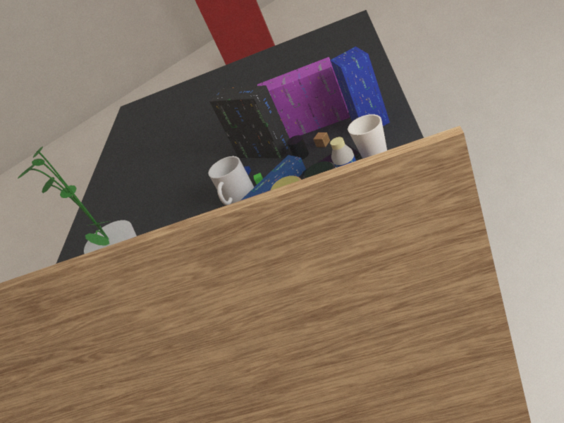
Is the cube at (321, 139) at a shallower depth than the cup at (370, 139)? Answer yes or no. no
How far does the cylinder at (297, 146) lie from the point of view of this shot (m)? 1.51
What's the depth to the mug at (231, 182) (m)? 1.45
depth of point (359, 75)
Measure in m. 1.42
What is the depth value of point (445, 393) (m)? 1.14
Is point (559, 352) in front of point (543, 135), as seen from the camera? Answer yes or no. yes
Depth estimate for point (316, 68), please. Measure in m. 1.54
